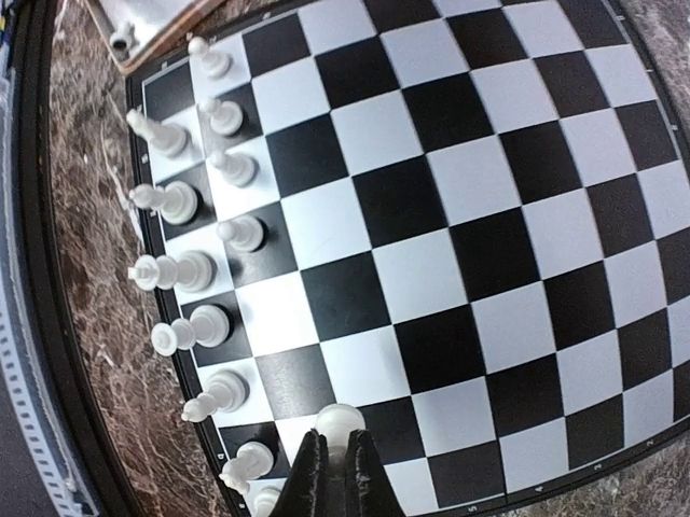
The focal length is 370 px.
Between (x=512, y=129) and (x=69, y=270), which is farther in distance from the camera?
(x=69, y=270)

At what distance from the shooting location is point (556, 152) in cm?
13.3

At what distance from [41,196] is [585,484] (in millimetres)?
384

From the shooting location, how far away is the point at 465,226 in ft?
0.464

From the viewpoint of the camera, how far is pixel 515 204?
0.137m

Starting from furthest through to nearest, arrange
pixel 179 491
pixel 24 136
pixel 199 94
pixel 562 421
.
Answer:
1. pixel 24 136
2. pixel 179 491
3. pixel 199 94
4. pixel 562 421

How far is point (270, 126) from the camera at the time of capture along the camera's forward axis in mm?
158

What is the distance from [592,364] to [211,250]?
0.585ft

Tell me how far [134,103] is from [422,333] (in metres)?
0.192

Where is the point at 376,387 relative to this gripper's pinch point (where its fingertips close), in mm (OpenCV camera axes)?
(17, 2, 54)

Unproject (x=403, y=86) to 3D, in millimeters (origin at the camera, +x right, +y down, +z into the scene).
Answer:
(30, -75, 146)

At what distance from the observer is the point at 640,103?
123 millimetres

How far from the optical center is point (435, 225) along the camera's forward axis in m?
0.144

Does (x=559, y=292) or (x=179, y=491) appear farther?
(x=179, y=491)

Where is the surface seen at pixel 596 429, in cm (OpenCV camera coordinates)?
(12.0, 7.8, 12.8)

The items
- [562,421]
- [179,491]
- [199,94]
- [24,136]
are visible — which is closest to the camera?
[562,421]

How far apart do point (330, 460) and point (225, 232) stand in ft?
0.297

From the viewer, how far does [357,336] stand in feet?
0.491

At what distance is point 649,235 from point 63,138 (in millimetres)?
357

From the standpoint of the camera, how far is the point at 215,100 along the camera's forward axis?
14.2 cm

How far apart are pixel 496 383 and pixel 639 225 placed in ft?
0.315

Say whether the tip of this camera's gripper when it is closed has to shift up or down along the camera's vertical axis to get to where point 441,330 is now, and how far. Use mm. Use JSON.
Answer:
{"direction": "up", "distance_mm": 23}

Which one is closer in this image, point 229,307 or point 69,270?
point 229,307

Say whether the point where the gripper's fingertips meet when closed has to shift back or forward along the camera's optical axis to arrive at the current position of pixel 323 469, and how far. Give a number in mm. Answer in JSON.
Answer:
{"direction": "back", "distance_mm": 18}

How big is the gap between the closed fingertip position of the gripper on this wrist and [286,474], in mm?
84

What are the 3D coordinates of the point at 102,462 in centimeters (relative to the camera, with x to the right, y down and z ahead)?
(-16.5, 14.5, 20.0)

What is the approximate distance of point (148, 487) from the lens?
192mm
